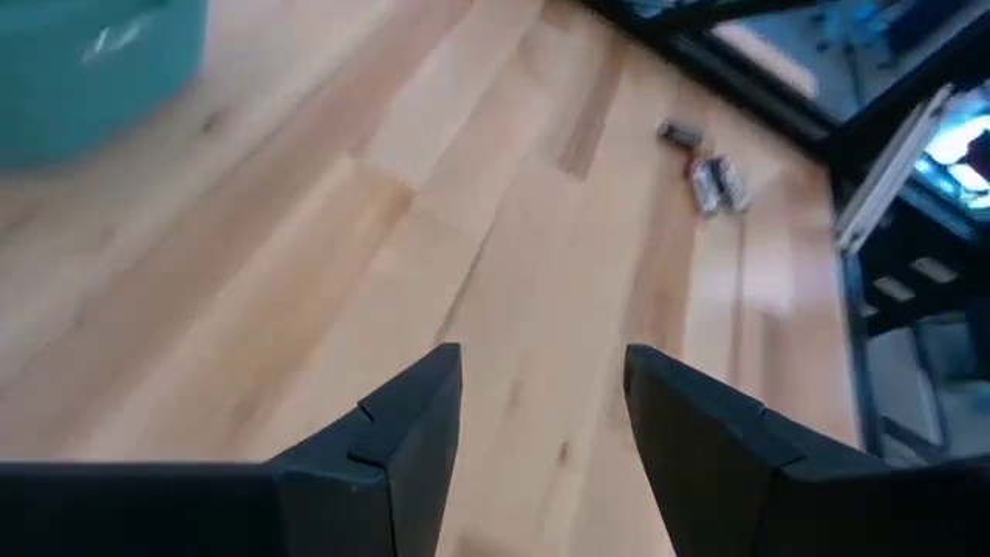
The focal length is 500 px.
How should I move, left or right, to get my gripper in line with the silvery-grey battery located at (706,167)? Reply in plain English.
To line up with the silvery-grey battery located at (706,167), the gripper must shift right.
